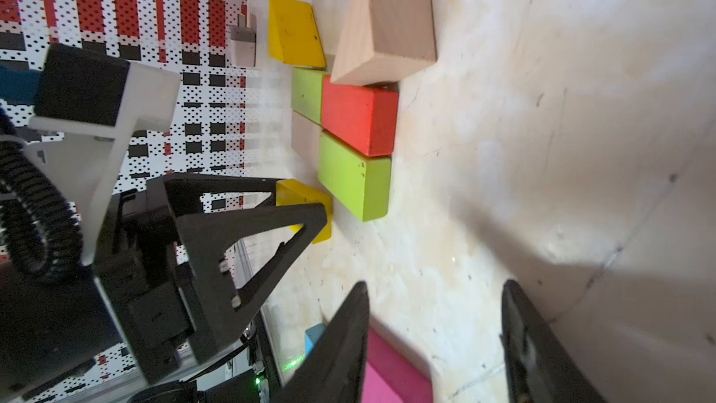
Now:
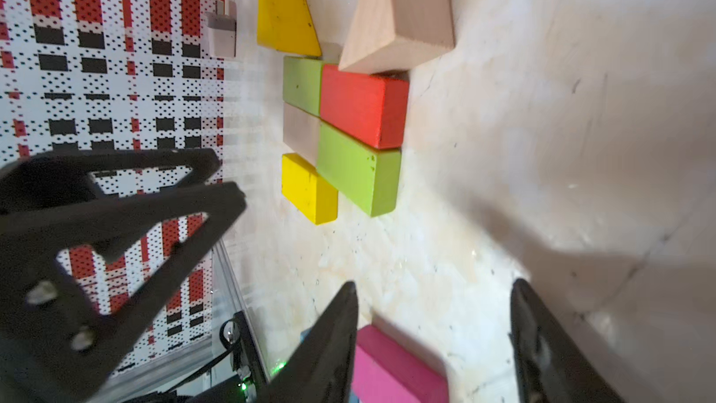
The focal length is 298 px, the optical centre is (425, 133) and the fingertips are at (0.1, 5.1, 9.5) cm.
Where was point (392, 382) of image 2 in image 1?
[382, 383]
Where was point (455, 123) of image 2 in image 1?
[438, 133]
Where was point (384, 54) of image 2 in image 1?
[369, 68]
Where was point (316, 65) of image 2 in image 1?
[318, 76]
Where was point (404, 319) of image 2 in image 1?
[395, 321]
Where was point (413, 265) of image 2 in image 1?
[402, 269]
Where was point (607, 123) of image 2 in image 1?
[567, 136]
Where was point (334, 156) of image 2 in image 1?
[332, 162]
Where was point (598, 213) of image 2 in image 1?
[559, 223]
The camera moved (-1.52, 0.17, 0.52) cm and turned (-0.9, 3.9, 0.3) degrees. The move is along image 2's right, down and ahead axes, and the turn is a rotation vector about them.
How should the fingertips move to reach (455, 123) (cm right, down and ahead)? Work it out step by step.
In image 1: (438, 133)
Lens distortion: small
With the camera's turn undone = (438, 133) rotated by (0.9, -3.9, -0.3) degrees = (418, 128)
Shift in x = 418 - 455 = -37 px
Pixels from centre = 418 - 425 = -7 px
Depth = (focal length * move right - pixels from centre * move ahead) / shift = (298 * (-1.52) - (-7) * 0.52) / (-37) = (-452.96 - (-3.64)) / (-37) = -449.32 / (-37) = 12.1 cm
Right of the camera = (x - centre x) * depth / focal length = (455 - 425) * 12.1 / 298 = 1.2 cm
Down from the camera = (y - centre y) * depth / focal length = (123 - 133) * 12.1 / 298 = -0.4 cm
Offset = (right, down, depth) - fingertips = (1.2, -0.4, 12.1) - (0.1, 5.1, 9.5) = (1.1, -5.5, 2.6) cm
Would closing now pinch that exact spot? no
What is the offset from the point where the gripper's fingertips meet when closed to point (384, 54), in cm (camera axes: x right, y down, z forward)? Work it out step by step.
In image 1: (369, 68)
Lens distortion: small
With the camera's turn undone = (369, 68) rotated by (0.9, -3.9, -0.3) degrees = (347, 62)
Shift in x = 347 - 384 = -37 px
Pixels from centre = 347 - 425 = -78 px
Depth = (focal length * move right - pixels from centre * move ahead) / shift = (298 * (-1.52) - (-78) * 0.52) / (-37) = (-452.96 - (-40.56)) / (-37) = -412.4 / (-37) = 11.1 cm
Right of the camera ~ -1.5 cm
Down from the camera ~ -2.7 cm
Offset = (right, down, depth) - fingertips = (-1.5, -2.7, 11.1) - (0.1, 5.1, 9.5) = (-1.6, -7.8, 1.6) cm
Would closing now pinch that exact spot? no
